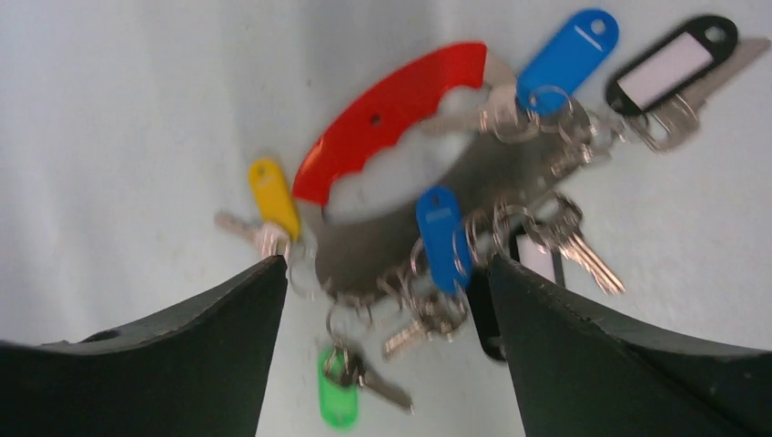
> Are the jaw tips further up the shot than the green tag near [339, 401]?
yes
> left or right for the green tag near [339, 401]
left
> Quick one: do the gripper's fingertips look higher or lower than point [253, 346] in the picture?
higher
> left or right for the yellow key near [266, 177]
left
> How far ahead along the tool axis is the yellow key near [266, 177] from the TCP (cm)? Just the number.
7.1
